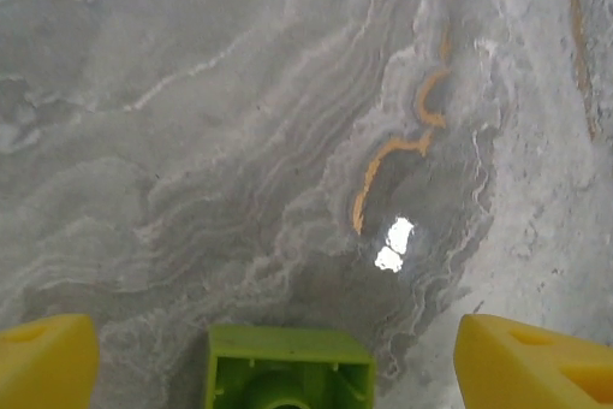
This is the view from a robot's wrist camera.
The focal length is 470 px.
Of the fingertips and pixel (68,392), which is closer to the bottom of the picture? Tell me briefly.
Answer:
Pixel (68,392) is closer to the bottom edge than the fingertips.
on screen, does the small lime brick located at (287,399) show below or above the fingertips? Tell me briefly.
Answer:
In the image, the small lime brick located at (287,399) is below the fingertips.
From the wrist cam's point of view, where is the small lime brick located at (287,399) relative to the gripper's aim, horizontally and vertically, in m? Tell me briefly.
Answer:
Jog 0.002 meters to the right and 0.006 meters down.
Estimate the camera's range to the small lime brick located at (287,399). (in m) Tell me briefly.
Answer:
Around 0.088 meters.
